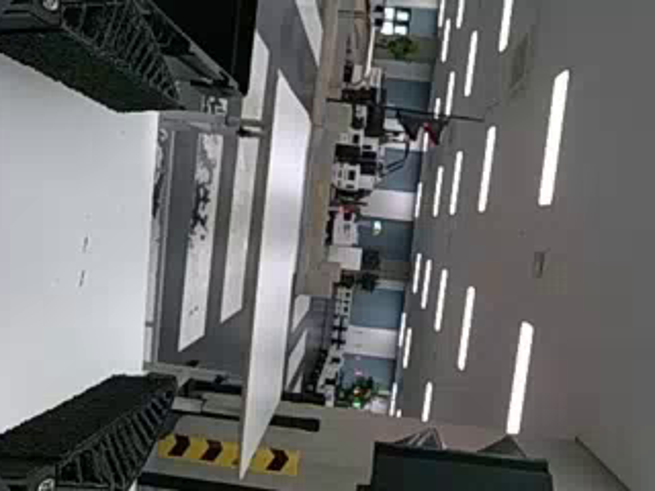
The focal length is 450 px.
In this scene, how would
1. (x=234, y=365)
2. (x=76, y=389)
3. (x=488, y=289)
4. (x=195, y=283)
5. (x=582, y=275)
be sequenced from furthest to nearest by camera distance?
1. (x=488, y=289)
2. (x=234, y=365)
3. (x=582, y=275)
4. (x=195, y=283)
5. (x=76, y=389)

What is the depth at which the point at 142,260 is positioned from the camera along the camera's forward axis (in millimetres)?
597

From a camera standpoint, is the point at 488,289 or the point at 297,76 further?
the point at 488,289

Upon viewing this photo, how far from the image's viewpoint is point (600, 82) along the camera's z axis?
11.215 ft

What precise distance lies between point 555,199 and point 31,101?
4.362m

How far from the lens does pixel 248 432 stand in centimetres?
138.6

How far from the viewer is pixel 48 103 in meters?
0.397

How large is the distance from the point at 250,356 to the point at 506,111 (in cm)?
578.7

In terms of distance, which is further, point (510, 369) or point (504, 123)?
point (504, 123)

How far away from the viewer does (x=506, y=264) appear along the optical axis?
517.6 cm

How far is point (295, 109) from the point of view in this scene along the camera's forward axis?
4.929 ft

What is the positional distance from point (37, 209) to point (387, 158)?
38.677 ft

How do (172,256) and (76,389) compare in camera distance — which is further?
(172,256)

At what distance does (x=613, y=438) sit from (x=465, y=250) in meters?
4.963

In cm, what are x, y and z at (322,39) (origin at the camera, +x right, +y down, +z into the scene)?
(-6.7, -294.8, 632.5)

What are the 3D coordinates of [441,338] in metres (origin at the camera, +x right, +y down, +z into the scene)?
(2.166, 1.773, 8.360)

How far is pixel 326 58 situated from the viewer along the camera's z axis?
20.919 feet

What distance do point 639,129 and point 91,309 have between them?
3.379 meters

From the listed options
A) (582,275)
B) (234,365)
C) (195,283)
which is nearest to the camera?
(195,283)

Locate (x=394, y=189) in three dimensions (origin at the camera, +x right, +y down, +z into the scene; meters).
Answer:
(1.760, -1.482, 11.619)

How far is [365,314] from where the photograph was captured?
1191.9 cm

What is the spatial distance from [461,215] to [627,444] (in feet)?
19.497

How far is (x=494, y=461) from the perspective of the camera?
176.1 centimetres
